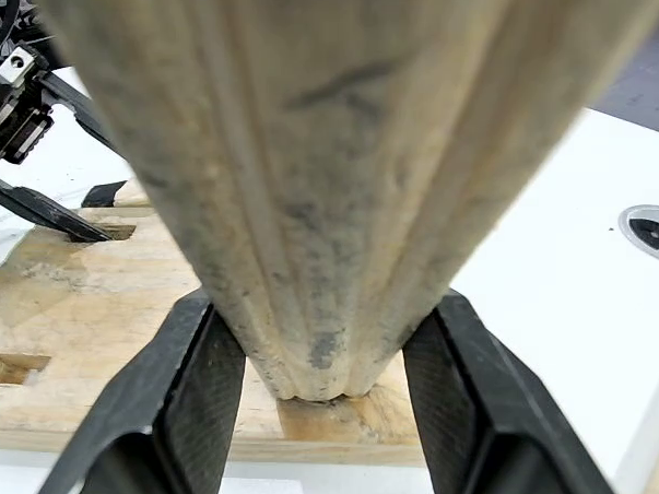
Tell me the distance between point [555, 69] and point [421, 398]. Measure in millimetres. No need to be exact. Leave out the unit. 62
Is point [270, 331] farther from the camera than point [87, 330], or is it the other way around? point [87, 330]
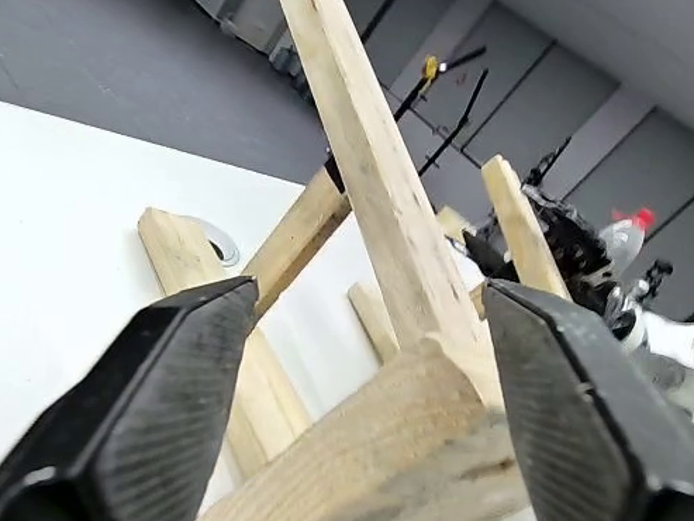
Tell me the distance between point [75, 137] and point [194, 289]. Measure in millimetres. No need to be exact. Leave out the unit. 342
Is point [423, 399] farther from the camera than point [197, 279], or is it the other way around? point [197, 279]
